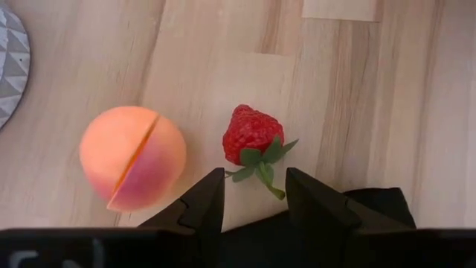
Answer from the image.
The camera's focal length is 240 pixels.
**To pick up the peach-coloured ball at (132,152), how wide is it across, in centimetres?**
Just about 4.6cm.

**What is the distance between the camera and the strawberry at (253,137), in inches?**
About 4.4in.

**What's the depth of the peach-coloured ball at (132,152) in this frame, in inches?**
4.1in from the camera.

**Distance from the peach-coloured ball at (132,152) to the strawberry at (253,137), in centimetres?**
Close to 5.4cm.

